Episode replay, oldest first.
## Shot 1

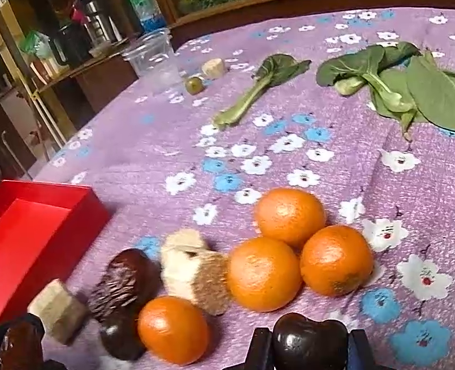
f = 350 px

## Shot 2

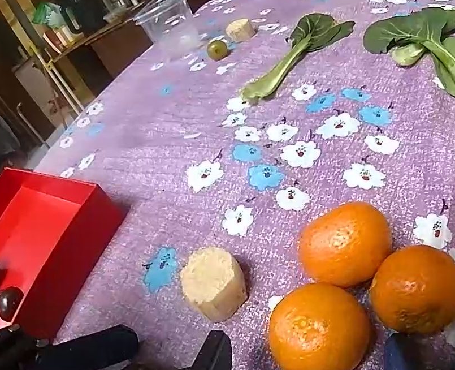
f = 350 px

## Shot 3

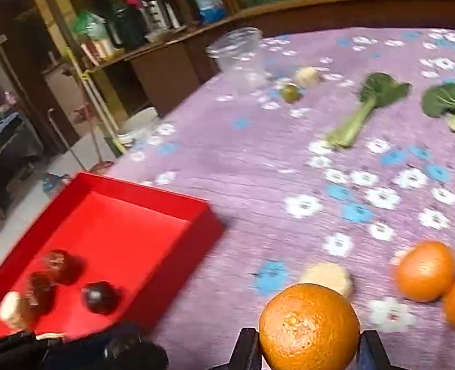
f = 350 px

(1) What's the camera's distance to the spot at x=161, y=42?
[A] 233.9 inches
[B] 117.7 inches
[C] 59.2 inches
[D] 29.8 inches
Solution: C
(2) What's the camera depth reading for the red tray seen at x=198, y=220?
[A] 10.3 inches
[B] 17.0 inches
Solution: A
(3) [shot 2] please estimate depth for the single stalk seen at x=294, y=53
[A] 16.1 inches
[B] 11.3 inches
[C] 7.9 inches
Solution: B
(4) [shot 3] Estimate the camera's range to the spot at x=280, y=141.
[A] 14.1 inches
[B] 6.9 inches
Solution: A
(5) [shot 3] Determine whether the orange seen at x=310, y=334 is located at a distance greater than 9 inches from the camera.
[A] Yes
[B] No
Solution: B
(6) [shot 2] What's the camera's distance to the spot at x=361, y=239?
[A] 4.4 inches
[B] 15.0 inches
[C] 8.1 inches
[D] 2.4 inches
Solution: A
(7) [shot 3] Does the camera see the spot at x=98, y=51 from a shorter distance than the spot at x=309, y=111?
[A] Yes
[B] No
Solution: B
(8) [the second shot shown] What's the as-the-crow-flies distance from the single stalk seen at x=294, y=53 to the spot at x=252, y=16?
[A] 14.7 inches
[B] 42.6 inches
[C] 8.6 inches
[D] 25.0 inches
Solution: C
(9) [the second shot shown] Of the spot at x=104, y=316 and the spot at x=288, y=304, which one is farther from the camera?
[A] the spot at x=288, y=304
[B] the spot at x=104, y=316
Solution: B
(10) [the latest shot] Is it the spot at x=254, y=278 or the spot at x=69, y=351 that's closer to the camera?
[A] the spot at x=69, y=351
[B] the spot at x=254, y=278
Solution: A
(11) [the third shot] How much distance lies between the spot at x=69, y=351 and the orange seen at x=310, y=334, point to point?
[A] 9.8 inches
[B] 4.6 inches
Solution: B
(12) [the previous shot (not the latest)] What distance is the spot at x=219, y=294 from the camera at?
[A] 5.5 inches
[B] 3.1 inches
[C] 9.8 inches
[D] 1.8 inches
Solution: A
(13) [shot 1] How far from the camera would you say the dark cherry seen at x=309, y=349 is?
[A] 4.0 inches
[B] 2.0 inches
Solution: A
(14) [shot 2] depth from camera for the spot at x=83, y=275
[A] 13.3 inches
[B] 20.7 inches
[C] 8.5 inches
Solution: C
